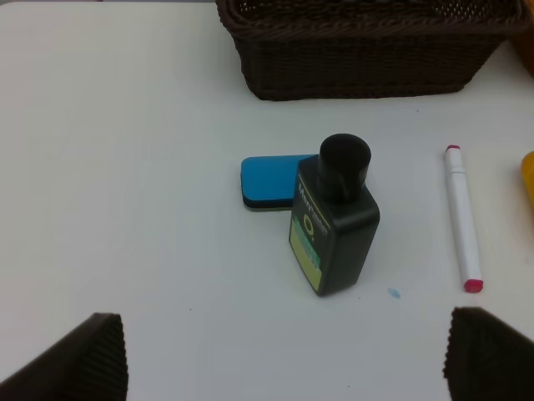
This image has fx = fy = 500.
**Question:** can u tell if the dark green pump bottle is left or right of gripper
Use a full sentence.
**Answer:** To grasp the dark green pump bottle, the jaws have to slide right.

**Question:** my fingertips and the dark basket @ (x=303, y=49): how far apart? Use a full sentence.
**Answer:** The separation between the fingertips and the dark basket measures 374 millimetres.

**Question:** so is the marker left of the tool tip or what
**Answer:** no

